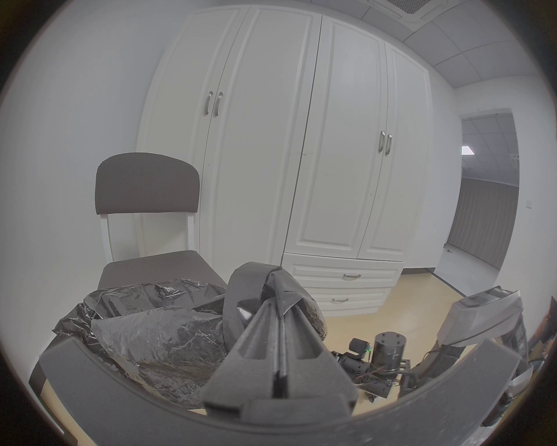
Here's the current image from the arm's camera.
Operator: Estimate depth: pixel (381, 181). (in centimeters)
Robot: I'd estimate 63.2 cm.
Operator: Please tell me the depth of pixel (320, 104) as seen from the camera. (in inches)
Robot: Approximately 20.6 in.
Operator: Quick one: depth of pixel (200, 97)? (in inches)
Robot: 19.0 in or so.
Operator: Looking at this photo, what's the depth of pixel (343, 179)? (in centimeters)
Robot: Depth: 62.2 cm.
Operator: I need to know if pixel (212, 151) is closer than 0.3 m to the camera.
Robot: No
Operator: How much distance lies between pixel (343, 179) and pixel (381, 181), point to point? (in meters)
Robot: I get 0.221 m.
